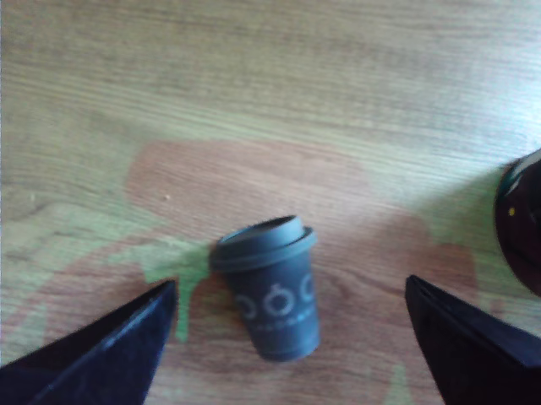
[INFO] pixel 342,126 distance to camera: 16.3 centimetres.
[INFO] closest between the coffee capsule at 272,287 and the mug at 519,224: The coffee capsule.
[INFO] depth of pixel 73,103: 14.7 centimetres.
